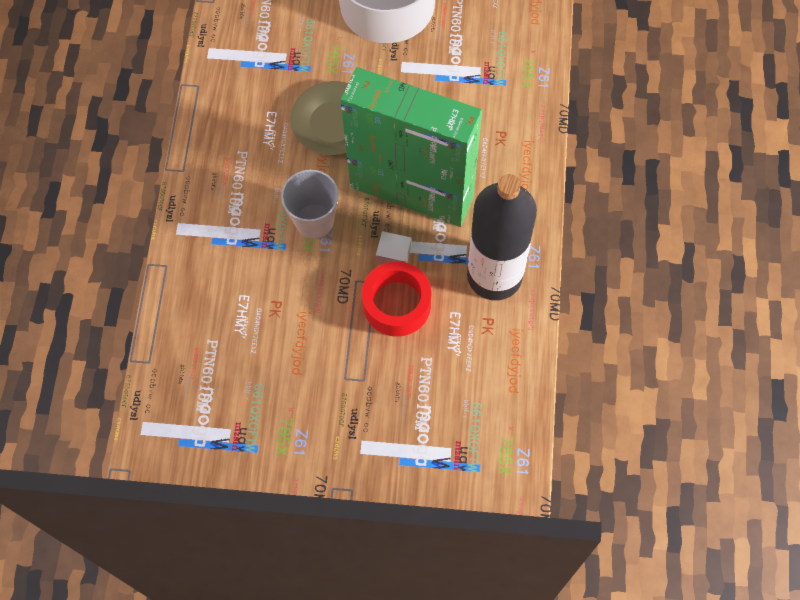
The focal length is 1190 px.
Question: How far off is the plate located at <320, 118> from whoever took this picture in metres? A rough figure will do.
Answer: Approximately 2.0 m

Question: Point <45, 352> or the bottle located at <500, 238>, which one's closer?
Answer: The bottle located at <500, 238>

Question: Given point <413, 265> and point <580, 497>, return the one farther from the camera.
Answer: Point <580, 497>

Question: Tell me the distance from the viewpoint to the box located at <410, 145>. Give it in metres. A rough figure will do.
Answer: Approximately 1.7 m

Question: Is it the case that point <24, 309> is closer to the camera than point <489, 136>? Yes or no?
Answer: No

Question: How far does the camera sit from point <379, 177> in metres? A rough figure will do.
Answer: Approximately 1.9 m

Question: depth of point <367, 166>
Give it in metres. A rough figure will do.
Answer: Approximately 1.8 m

